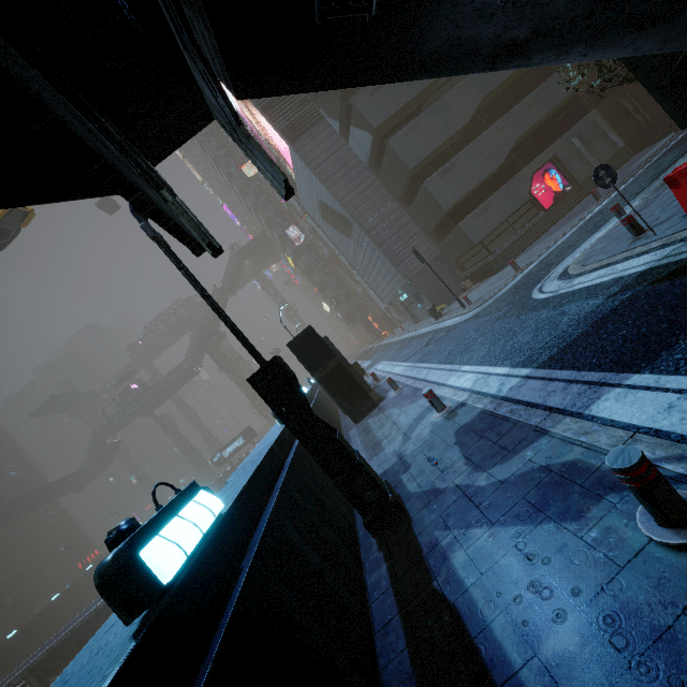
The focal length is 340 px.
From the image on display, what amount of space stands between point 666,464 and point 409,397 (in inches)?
303

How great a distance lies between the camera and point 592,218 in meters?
13.5

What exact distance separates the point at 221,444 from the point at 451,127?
72.6 metres

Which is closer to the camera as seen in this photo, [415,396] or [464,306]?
[415,396]

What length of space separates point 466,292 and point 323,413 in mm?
13878

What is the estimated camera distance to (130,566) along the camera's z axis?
2004 mm

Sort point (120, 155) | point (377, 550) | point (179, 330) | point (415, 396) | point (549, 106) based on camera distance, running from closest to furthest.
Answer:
1. point (120, 155)
2. point (377, 550)
3. point (415, 396)
4. point (549, 106)
5. point (179, 330)

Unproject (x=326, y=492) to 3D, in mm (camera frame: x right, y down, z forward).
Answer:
(-283, 2526, 5836)

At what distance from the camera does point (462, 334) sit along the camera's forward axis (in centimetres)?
1266

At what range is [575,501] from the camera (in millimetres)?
3148

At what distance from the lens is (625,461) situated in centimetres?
237

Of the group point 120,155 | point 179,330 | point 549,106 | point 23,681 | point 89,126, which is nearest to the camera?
point 89,126

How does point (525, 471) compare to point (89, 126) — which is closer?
point (89, 126)

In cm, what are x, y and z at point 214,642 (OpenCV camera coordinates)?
(-75, 173, 198)

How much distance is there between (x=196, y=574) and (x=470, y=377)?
6.99 meters

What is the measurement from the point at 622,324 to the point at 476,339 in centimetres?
541

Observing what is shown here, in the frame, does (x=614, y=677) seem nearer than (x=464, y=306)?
Yes

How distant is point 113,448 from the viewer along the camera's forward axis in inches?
2330

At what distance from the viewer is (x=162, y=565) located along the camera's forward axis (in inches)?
83.5

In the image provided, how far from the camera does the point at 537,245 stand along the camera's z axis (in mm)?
17359

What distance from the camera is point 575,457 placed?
3600mm

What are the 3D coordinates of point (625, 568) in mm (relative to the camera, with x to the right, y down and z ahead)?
(1974, 1575, 2406)

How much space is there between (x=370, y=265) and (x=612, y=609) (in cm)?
2611
